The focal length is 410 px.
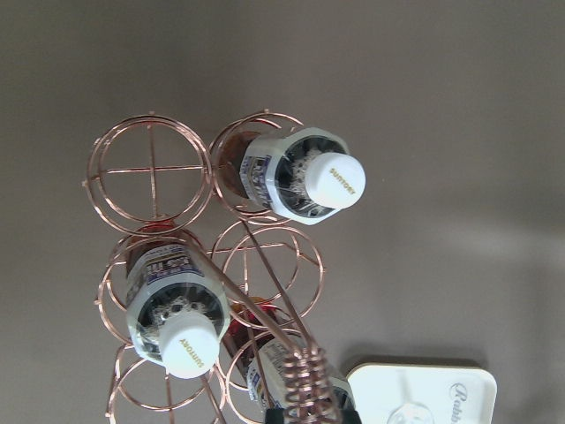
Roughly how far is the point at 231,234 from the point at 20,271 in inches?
9.52

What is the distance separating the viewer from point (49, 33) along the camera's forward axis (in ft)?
1.436

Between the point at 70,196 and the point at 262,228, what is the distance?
22.1 centimetres

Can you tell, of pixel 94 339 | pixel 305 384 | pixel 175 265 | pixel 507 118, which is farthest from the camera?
pixel 507 118

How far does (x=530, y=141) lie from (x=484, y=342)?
0.910ft

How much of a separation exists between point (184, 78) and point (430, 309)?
1.396 feet

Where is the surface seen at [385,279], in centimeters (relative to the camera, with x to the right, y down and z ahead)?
(13.3, 8.4, 53.3)

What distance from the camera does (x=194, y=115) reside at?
1.547 feet

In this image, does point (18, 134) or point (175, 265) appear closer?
point (175, 265)

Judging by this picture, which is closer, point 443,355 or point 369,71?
point 369,71

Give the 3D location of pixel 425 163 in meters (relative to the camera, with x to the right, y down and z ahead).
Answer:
(0.180, -0.064, 0.520)

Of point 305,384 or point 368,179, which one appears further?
point 368,179

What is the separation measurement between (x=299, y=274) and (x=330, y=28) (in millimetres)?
297

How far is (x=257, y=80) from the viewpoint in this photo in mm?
477

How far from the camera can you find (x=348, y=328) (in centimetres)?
53.4

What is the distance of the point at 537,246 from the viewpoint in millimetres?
559

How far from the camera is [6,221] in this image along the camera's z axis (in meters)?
0.457

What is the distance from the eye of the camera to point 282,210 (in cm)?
30.5

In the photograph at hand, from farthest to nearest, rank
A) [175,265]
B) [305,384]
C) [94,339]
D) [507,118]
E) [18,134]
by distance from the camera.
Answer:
[507,118]
[94,339]
[18,134]
[175,265]
[305,384]

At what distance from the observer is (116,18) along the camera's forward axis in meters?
0.446

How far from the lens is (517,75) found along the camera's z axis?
523 millimetres

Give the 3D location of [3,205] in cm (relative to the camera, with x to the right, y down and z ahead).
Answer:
(-31.0, -1.0, 45.4)

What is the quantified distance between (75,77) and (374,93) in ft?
1.121
